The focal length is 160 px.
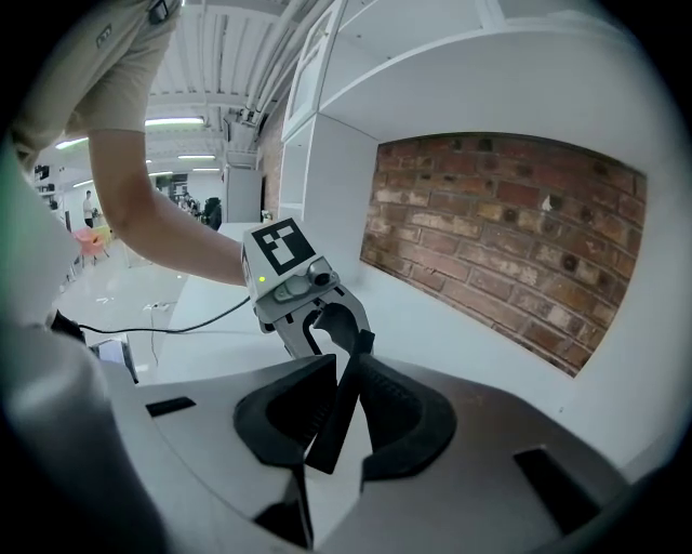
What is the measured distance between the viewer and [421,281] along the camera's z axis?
51.2 cm

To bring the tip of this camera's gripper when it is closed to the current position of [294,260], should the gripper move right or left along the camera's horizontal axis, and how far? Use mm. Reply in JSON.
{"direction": "left", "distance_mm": 47}

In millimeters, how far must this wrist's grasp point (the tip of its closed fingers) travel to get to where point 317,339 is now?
256

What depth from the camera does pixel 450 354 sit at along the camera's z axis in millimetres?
320

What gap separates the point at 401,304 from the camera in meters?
0.472

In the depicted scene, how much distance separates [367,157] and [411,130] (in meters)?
0.158

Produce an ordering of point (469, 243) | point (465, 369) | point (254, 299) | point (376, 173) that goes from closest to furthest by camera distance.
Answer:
point (254, 299), point (465, 369), point (469, 243), point (376, 173)

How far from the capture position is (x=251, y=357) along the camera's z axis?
0.901 ft

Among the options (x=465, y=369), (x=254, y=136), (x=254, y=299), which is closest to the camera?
(x=254, y=299)

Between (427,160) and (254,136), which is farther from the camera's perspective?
(254,136)

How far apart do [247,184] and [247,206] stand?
12.99 inches

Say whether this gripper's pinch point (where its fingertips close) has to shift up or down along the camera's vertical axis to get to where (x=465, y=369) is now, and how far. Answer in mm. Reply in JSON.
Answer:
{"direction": "down", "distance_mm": 148}

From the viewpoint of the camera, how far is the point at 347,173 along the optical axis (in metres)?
0.434

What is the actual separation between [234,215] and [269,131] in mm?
1490

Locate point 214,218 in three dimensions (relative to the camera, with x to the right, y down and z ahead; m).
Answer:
(-2.694, -1.178, 2.654)

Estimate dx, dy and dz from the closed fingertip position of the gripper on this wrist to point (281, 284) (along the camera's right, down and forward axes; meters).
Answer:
(-0.062, -0.045, 0.055)

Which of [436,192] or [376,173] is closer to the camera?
[436,192]

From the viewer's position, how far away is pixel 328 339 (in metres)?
0.344

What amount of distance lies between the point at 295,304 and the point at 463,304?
17.97 inches

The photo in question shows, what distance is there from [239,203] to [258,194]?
1.097ft

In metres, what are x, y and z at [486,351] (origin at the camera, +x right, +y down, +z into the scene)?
(0.313, 0.170, 0.285)

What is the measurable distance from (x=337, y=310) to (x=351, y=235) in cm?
37.8

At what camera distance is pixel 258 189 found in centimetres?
216.8

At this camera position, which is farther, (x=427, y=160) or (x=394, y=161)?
(x=394, y=161)

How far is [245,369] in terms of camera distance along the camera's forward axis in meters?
0.249

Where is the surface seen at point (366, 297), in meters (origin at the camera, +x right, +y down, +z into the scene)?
(0.059, 0.068, 0.524)

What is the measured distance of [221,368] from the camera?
0.772 feet
